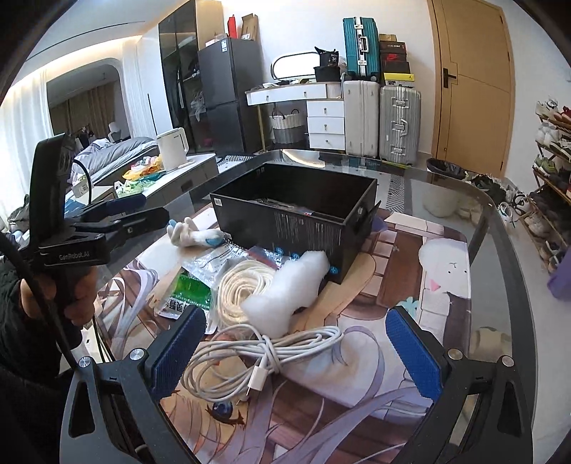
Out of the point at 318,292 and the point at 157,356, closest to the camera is the point at 157,356.
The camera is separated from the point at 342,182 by 27.6 centimeters.
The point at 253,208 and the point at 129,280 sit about 21.4 centimeters from each other.
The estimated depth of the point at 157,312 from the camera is 20.4 centimeters.
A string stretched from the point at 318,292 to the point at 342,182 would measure 15.3 centimeters.
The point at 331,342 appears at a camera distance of 14.7 centimeters.
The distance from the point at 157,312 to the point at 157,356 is 18.1 centimeters.
